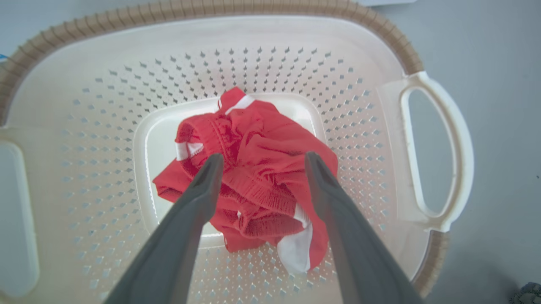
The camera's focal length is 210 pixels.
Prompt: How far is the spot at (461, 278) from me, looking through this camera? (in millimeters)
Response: 312 millimeters

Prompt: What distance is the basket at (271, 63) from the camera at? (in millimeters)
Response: 215 millimeters

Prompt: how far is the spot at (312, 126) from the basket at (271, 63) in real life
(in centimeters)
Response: 11 centimeters

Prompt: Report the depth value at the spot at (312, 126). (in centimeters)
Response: 30 centimeters

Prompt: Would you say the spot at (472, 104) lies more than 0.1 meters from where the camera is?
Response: yes

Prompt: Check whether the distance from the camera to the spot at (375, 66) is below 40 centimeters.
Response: yes

